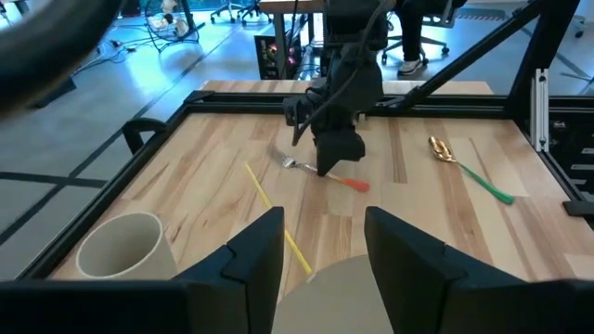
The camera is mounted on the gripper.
How far to the left or right of where the gripper is pointing is the red handle at (355, 185)? Tell me briefly.
Estimate: 0.081 m right.

Approach-axis distance from fingertips to the red handle at (355, 185), please. Tell me briefly.
0.358 m from the fingertips.

